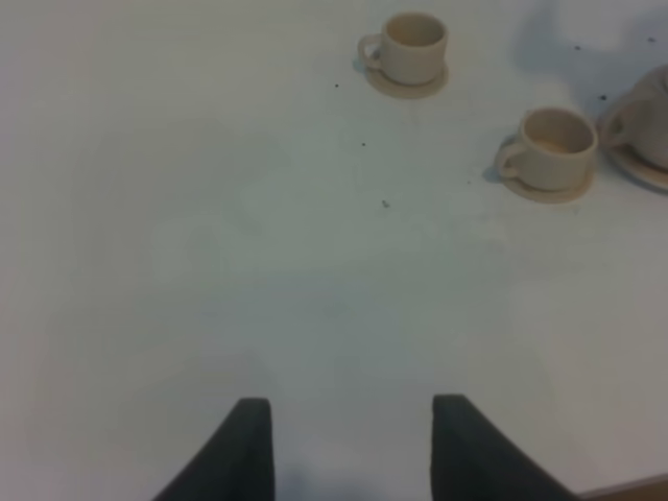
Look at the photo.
Question: Is the spot at pixel (137, 303) at a shallower depth than the spot at pixel (49, 104)? True or false?
Answer: true

Question: From where this photo was taken, how far away is the spot at pixel (543, 200)? A rough figure will do.
Answer: about 0.47 metres

Question: Find the distance between the spot at pixel (96, 123) and the spot at pixel (137, 303). A rough figure will do.
Answer: about 0.19 metres

